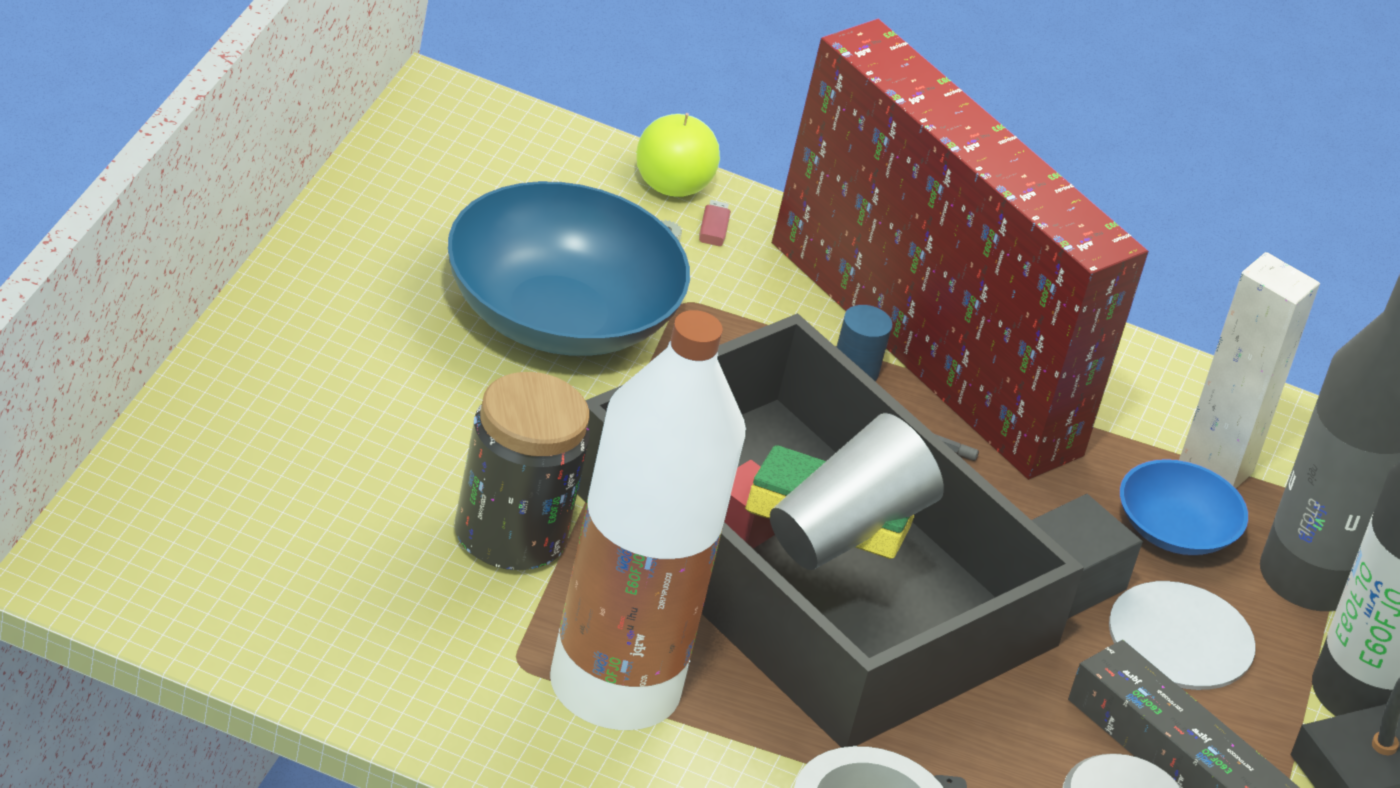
<question>What depth would a depth sensor at the camera report for the bottle located at [650, 534]? No need to be exact. Tell me briefly.</question>
<answer>2.7 metres or so.</answer>
<question>What is the depth value of the cylinder located at [865, 337]? No need to be exact. Tell me briefly.</question>
<answer>Approximately 3.1 metres.</answer>
<question>distance from the coaster located at [1184, 633] to the point at [1074, 174]? No need to be exact. Tell me briefly.</question>
<answer>Just about 1.7 metres.</answer>
<question>Is the coaster located at [1184, 633] at less than 4 metres from the camera? (yes/no)</question>
<answer>Yes</answer>
